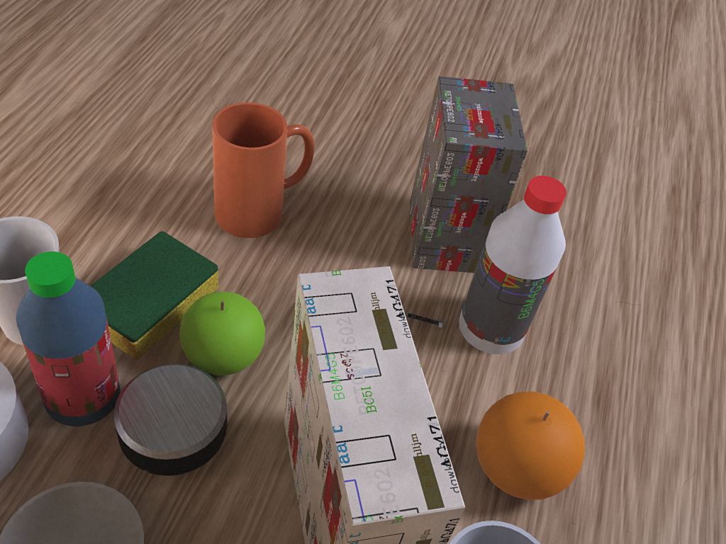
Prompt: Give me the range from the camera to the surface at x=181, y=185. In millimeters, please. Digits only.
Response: 822

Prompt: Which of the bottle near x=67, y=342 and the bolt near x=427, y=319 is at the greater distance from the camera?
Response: bolt

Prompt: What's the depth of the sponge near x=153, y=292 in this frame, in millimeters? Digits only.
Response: 688

